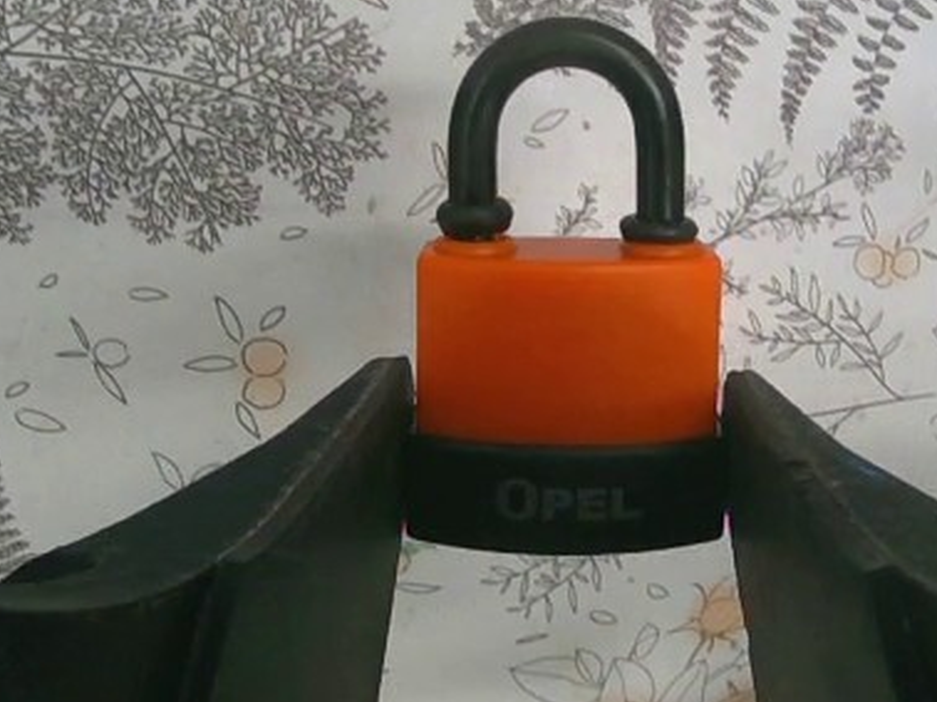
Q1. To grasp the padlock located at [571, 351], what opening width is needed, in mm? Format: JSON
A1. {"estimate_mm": 40}

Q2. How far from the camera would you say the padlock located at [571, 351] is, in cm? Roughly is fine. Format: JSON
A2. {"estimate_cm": 13}

